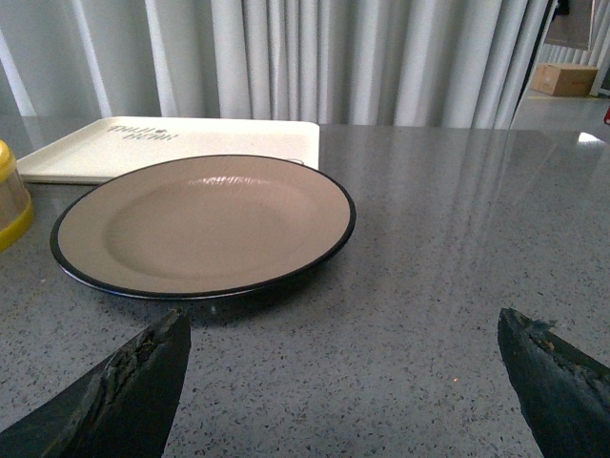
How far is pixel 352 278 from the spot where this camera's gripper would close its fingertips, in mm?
206

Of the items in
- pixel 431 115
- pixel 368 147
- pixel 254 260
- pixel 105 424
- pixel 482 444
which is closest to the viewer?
pixel 105 424

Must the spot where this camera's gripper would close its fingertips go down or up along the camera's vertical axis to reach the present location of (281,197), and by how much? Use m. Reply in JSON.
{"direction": "up", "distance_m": 0.056}

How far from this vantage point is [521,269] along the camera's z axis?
12.62 inches

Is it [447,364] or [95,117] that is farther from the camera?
[95,117]

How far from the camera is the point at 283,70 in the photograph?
2.192 ft

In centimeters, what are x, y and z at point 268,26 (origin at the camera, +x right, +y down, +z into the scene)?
(-6.2, -34.7, 63.1)

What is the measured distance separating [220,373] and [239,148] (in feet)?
1.37

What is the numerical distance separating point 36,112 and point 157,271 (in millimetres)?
663

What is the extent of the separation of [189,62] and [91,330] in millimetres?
573

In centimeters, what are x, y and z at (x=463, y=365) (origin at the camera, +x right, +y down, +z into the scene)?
(9.7, 8.1, 23.0)

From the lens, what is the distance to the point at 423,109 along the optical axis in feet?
2.35

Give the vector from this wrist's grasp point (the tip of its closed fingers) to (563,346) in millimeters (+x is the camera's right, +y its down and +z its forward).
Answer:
(49, 2, -18)

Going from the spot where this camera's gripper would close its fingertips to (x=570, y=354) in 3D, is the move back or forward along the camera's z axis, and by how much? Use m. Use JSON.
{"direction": "back", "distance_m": 0.021}

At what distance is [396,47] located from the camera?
67.7cm

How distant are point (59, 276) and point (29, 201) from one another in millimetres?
128

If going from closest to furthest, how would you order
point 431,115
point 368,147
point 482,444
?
point 482,444
point 368,147
point 431,115

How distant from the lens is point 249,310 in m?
0.27

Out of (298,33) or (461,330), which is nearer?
(461,330)

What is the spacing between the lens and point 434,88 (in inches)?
27.98

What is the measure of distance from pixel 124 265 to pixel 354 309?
0.521 feet

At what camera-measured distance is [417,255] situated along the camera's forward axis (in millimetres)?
336

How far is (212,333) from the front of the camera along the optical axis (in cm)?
24.9

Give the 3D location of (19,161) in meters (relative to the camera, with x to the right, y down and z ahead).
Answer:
(-0.377, -0.095, 0.496)

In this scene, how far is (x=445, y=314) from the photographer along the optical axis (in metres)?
0.27

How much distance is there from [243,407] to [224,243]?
0.487 ft
